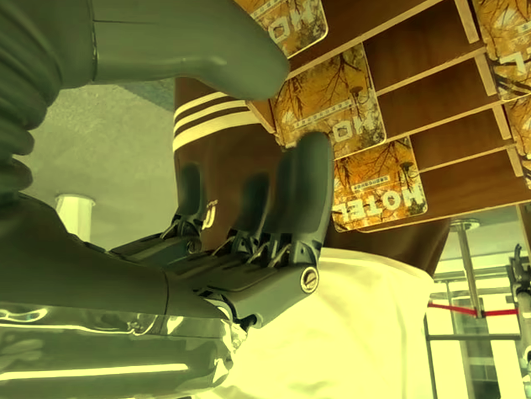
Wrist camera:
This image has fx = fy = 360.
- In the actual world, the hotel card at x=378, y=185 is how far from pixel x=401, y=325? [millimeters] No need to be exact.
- My estimate is 307 mm.
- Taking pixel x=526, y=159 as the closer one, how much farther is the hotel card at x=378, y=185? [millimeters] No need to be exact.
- Around 38 mm deeper.
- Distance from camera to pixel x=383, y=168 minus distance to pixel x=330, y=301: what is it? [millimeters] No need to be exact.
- My estimate is -205 mm.
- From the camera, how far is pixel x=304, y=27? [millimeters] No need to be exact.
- That's 119 mm.
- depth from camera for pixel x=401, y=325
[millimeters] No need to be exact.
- I'd say 419 mm.
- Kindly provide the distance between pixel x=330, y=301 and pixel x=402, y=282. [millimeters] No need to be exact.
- It's about 102 mm.
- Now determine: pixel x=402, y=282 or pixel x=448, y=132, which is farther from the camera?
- I'd go with pixel x=402, y=282.
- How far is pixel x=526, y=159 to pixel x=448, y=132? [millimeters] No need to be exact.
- It comes to 33 mm.
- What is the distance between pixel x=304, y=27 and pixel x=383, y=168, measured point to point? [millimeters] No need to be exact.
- About 84 mm.
